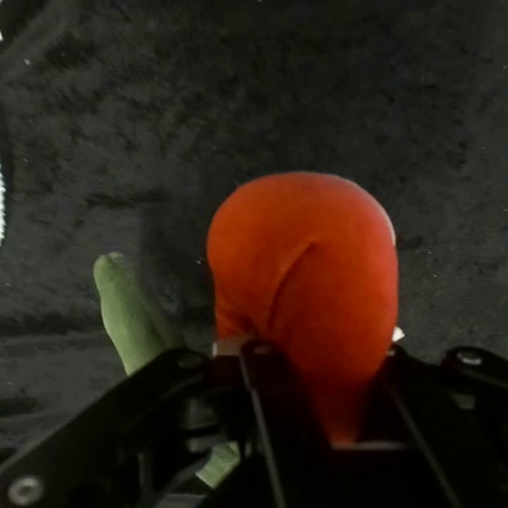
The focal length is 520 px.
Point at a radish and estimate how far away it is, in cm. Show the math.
Position in the image: (305, 262)
Opposite edges: (214, 307), (398, 307)
Size in the image = 398 - 214 = 184 px
Real size ≈ 4.9 cm
Distance = focal length * real size / size in the image = 520 * 4.9 / 184 = 13.8 cm
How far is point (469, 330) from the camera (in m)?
0.350
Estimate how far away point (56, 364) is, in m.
0.345
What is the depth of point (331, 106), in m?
0.300
